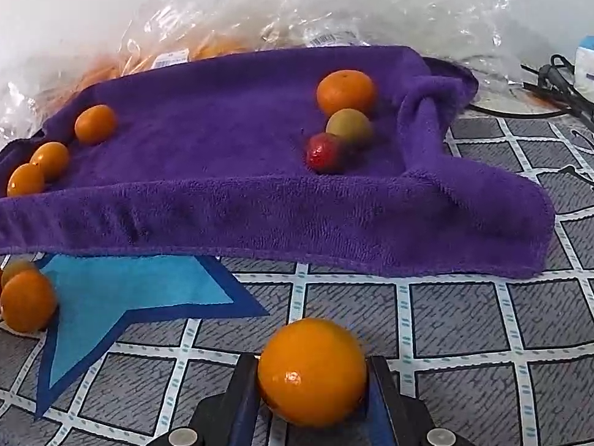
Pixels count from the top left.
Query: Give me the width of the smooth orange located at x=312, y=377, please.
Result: approx. 1.2 inches
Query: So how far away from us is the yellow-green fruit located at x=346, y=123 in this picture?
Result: approx. 8.0 inches
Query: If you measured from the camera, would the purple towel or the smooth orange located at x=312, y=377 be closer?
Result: the smooth orange
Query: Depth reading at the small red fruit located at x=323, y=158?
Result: approx. 7.6 inches
